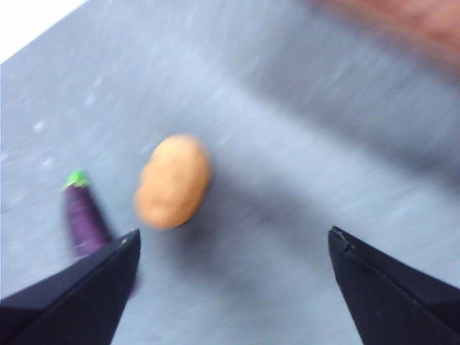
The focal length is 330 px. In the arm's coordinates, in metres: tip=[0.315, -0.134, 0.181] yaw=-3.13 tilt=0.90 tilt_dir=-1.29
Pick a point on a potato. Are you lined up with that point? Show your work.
Potato: pixel (176, 175)
Going straight down, the gripper lands at: (300, 298)
Error right in the picture ~ -0.096 m
Error up in the picture ~ 0.104 m
Picture right, in the arm's axes = (cos(yaw), sin(yaw)) = (cos(-3.13), sin(-3.13)) = (-1.000, -0.012)
Picture up, in the arm's axes = (-sin(yaw), cos(yaw)) = (0.012, -1.000)
Move = error right * picture right + error up * picture up = -0.096 * (-1.000, -0.012) + 0.104 * (0.012, -1.000) = (0.097, -0.103) m
Target = tip + move = (0.315, -0.134) + (0.097, -0.103) = (0.412, -0.237) m
Distance to move = sqrt(0.097**2 + (-0.103)**2) = 0.141 m
Lined up (within 0.02 m)? 0.141 >= 0.02, so no
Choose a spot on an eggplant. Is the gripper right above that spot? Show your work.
Eggplant: pixel (90, 233)
Going straight down, the gripper lands at: (300, 298)
Error right in the picture ~ -0.192 m
Error up in the picture ~ 0.063 m
Picture right, in the arm's axes = (cos(yaw), sin(yaw)) = (cos(-3.13), sin(-3.13)) = (-1.000, -0.012)
Picture up, in the arm's axes = (-sin(yaw), cos(yaw)) = (0.012, -1.000)
Move = error right * picture right + error up * picture up = -0.192 * (-1.000, -0.012) + 0.063 * (0.012, -1.000) = (0.193, -0.061) m
Target = tip + move = (0.315, -0.134) + (0.193, -0.061) = (0.508, -0.195) m
Distance to move = sqrt(0.193**2 + (-0.061)**2) = 0.202 m
Lined up (within 0.02 m)? 0.202 >= 0.02, so no
